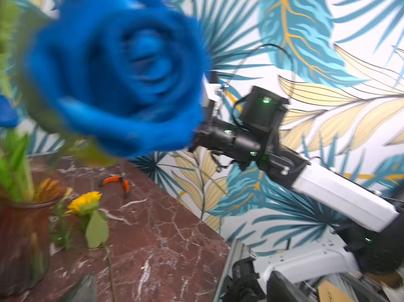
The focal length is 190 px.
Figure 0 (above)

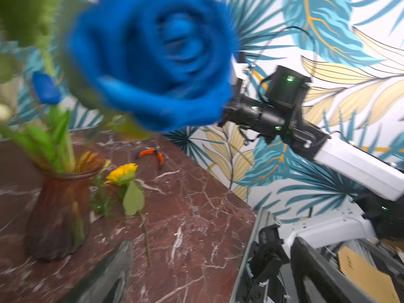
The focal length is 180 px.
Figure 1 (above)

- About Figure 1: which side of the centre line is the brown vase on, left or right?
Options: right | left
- left
